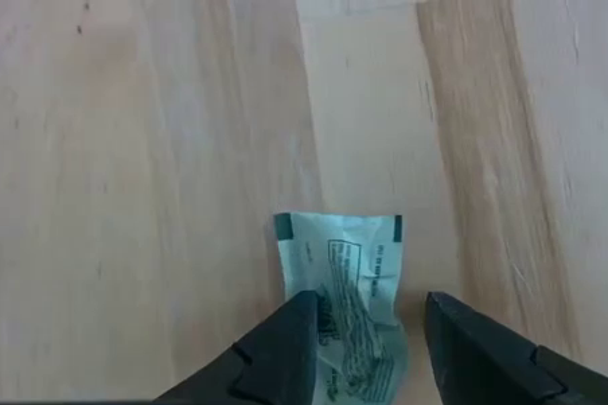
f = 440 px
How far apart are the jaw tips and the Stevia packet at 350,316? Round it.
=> 1 centimetre
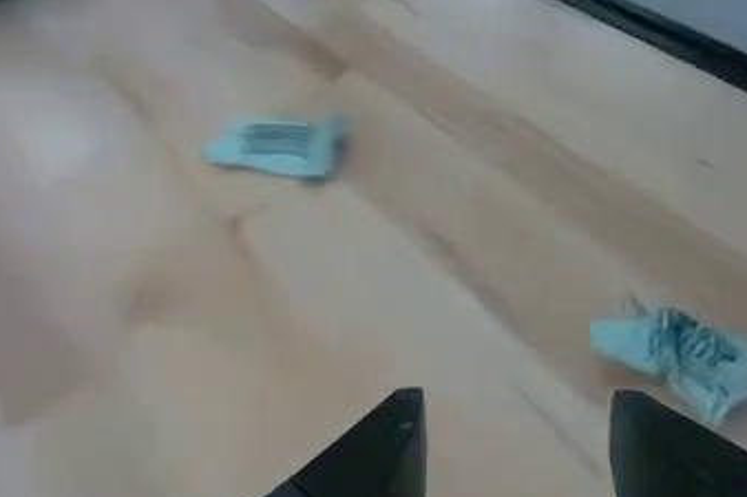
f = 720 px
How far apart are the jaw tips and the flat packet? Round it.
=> 20 centimetres
